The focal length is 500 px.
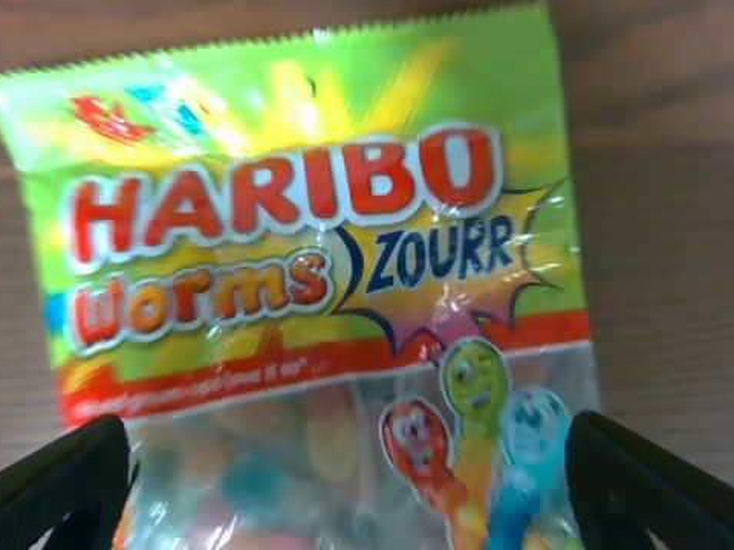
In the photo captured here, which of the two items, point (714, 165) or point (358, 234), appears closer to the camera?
point (358, 234)

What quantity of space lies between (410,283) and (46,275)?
0.088 m

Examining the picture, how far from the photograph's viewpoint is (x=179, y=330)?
11.0 centimetres

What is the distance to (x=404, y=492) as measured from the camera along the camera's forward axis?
0.379 ft

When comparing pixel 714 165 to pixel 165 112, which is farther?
pixel 714 165

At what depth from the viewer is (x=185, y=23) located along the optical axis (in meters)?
0.135

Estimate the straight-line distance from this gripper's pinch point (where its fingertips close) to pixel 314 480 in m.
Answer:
0.023

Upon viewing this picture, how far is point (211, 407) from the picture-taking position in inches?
4.27

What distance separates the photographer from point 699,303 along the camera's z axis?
140mm

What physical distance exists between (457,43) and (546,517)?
0.382 feet

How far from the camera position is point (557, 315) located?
124mm

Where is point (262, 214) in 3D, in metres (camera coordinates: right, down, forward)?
(-0.025, -0.014, 0.117)

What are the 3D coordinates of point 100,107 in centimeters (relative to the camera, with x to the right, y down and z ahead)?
(-6.6, -4.1, 11.8)

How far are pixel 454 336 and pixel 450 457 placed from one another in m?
0.028

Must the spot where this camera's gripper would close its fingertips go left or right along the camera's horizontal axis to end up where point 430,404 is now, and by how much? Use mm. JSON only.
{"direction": "right", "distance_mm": 20}

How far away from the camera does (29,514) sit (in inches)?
2.65

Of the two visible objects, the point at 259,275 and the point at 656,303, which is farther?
the point at 656,303

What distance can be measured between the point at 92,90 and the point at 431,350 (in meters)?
0.104

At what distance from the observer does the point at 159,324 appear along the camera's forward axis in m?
0.110

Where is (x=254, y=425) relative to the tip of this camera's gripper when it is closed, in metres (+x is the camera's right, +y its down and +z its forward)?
(-0.020, 0.000, 0.016)

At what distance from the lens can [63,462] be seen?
7.5cm

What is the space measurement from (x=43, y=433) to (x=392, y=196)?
11.0 cm

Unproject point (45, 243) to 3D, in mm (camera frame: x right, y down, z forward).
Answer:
(-79, -8, 116)

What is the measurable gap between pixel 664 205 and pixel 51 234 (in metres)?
0.161

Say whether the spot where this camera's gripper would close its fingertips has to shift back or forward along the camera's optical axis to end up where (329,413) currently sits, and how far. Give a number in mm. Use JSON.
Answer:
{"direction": "forward", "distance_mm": 19}
